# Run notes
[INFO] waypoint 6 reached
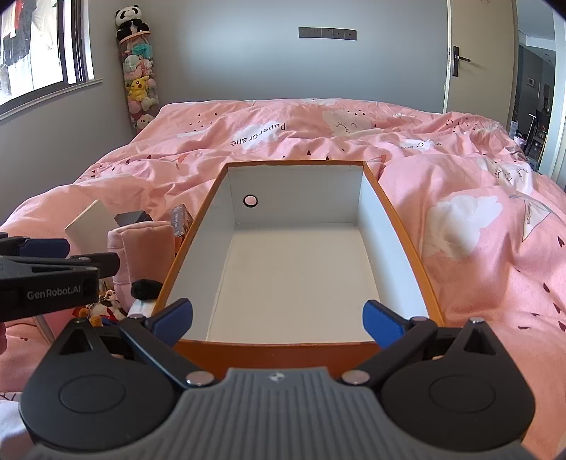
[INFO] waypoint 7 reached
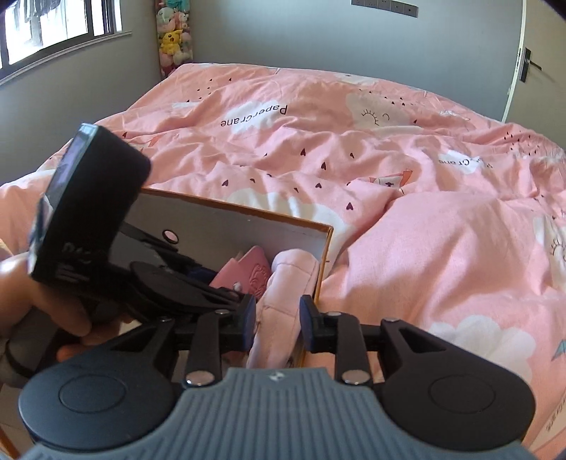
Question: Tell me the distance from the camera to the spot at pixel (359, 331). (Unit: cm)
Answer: 8.2

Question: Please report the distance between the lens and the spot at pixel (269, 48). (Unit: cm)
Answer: 143.1

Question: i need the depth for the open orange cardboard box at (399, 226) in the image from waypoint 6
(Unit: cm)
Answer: 26.8

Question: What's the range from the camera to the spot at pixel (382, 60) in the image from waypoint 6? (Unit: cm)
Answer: 145.1

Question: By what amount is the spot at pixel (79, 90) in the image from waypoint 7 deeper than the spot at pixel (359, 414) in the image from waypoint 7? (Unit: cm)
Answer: 97.5

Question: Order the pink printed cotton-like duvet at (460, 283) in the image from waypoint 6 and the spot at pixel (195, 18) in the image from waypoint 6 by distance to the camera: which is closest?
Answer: pink printed cotton-like duvet at (460, 283) in the image from waypoint 6

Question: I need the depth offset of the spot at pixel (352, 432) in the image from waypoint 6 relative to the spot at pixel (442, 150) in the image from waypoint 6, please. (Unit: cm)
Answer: -62.8

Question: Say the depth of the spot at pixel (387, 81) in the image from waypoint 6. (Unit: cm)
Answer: 153.9

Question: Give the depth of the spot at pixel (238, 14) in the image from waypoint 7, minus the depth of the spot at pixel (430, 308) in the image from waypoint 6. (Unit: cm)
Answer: 110.6

